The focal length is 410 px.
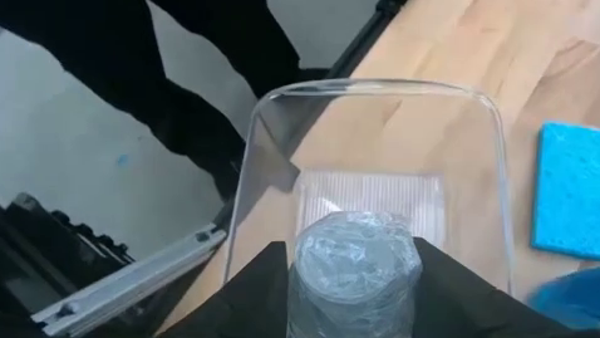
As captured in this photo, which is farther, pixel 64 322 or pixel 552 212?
pixel 552 212

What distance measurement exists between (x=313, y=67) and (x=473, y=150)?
3.757 ft

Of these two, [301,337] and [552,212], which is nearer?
[301,337]

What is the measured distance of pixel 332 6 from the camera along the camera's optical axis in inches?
61.34

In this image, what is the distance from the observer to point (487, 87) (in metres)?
0.368

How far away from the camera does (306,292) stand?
0.084 meters

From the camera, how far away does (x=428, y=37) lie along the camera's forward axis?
0.401 metres

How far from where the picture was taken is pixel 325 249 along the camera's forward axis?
88 millimetres

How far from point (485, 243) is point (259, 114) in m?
0.199

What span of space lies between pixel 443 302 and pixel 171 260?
27.8 centimetres

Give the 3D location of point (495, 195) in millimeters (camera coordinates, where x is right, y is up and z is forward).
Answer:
(158, -22, 327)

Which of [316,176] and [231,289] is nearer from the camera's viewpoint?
[231,289]

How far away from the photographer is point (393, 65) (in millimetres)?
394

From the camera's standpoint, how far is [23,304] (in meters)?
0.340

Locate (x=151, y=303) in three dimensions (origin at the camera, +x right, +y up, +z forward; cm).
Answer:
(-12.3, -11.1, 33.0)

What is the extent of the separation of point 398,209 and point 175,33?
1488 mm

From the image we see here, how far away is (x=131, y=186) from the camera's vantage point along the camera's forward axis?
4.635 feet

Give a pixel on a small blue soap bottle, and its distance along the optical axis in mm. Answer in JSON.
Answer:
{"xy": [353, 289], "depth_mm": 81}
